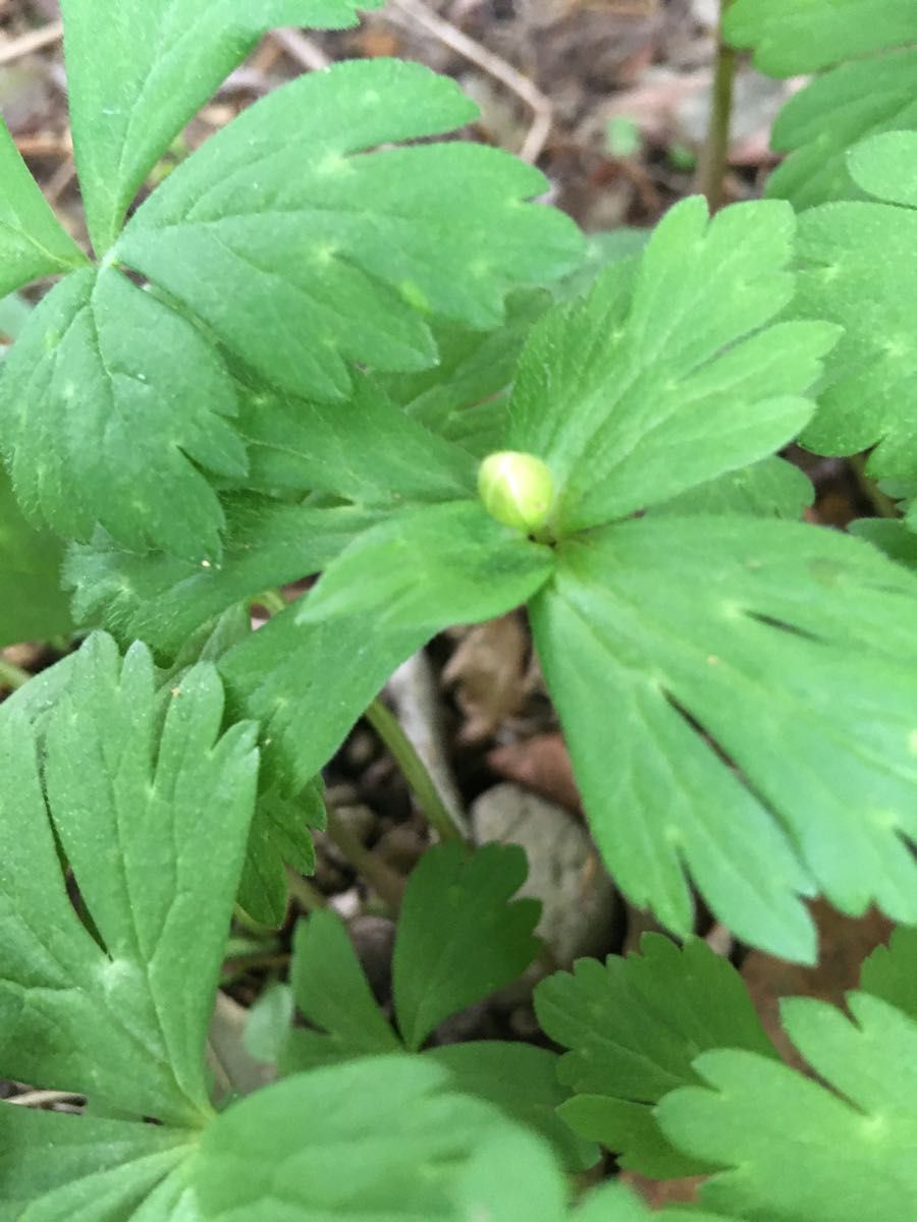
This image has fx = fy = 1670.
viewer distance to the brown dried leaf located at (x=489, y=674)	9.7 in
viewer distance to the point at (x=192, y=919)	6.6 in
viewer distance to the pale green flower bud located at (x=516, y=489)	6.3 in
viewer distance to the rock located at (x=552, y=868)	9.0 in
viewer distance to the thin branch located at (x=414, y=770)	8.5 in
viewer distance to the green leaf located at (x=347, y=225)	6.5 in
